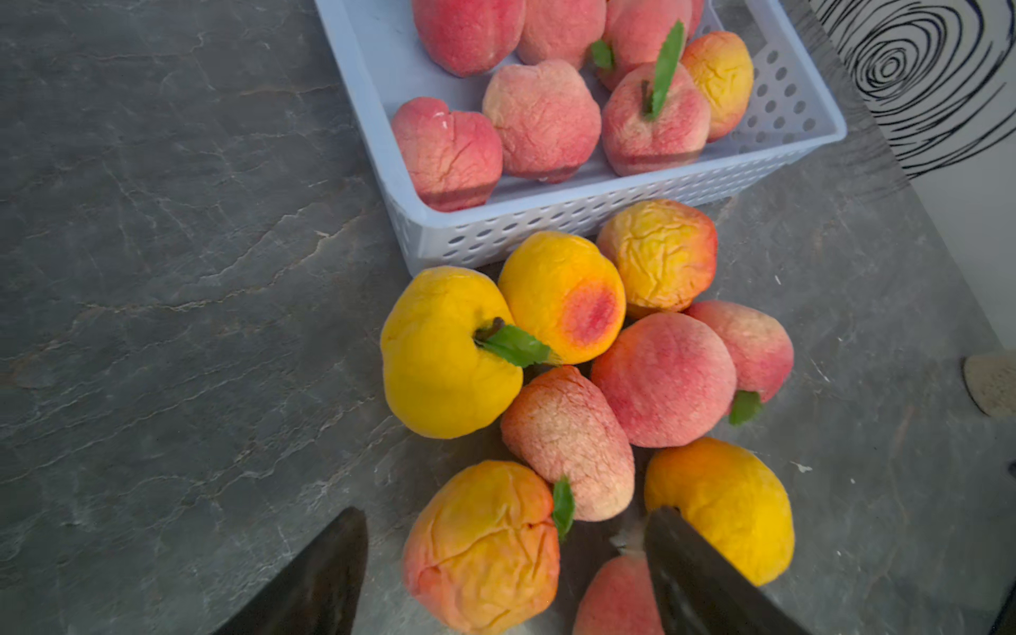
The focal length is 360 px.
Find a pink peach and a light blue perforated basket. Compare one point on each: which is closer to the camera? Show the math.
Pink peach: pixel (562, 431), depth: about 16.1 cm
Light blue perforated basket: pixel (791, 120), depth: about 28.0 cm
Comparison: 16.1 < 28.0
Answer: pink peach
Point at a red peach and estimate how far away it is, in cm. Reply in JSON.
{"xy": [664, 375], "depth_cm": 17.4}
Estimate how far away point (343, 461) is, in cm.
17.7
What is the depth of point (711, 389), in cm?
17.4
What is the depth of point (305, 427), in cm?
17.6
